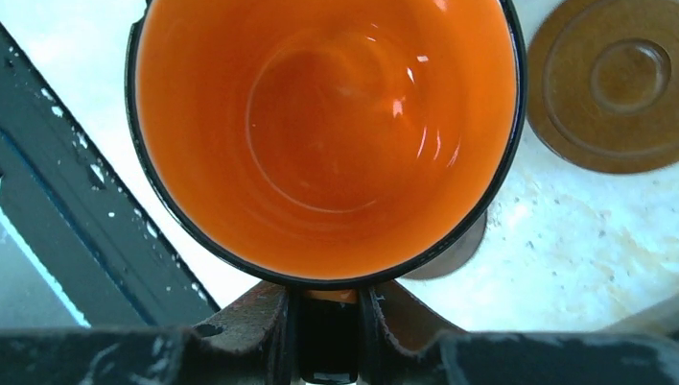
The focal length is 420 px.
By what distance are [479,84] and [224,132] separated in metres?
0.076

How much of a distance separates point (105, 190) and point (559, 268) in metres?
0.346

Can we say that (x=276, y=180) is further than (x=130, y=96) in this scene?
Yes

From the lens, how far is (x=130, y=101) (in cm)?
9.1

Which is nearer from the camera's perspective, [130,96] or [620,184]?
[130,96]

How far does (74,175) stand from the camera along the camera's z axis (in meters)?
0.348

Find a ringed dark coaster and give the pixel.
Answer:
[463, 249]

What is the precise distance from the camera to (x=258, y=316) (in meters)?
0.081

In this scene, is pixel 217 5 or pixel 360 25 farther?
pixel 360 25

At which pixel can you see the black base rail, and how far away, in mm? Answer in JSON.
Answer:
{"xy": [33, 198], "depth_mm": 359}

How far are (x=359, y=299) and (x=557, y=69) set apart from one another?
0.205m

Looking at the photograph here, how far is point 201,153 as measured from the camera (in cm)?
11.5

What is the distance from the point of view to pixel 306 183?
0.148 meters

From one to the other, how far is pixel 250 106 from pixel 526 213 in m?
0.194

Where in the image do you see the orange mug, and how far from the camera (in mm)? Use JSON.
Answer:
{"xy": [320, 110], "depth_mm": 152}

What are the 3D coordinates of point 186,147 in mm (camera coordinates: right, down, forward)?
(-40, -12, 108)

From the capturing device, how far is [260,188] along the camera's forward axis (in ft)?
0.450

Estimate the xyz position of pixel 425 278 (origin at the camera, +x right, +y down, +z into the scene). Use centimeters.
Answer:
(5.8, 5.9, 28.1)

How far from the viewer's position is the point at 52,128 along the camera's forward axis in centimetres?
34.4

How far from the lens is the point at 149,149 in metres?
0.093
